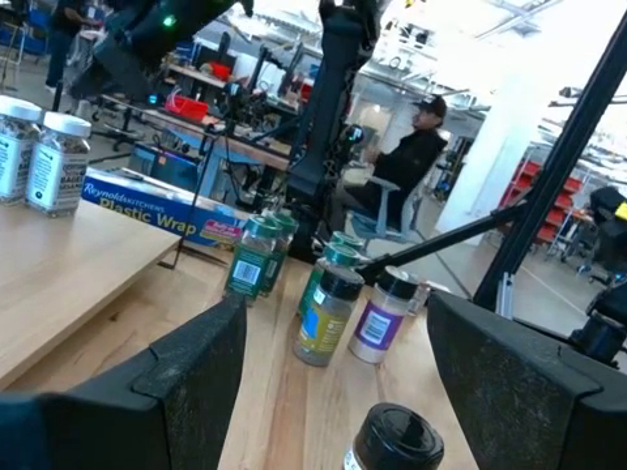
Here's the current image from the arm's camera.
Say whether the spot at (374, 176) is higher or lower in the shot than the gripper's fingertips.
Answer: higher
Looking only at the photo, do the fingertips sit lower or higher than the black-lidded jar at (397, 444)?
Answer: higher
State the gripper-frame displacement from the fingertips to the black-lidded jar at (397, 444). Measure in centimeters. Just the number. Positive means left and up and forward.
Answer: -4.4, -12.1, 7.4
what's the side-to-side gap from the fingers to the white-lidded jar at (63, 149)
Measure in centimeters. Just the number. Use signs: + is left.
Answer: 24.8
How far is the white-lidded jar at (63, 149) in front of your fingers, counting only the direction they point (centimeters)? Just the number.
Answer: 34.0
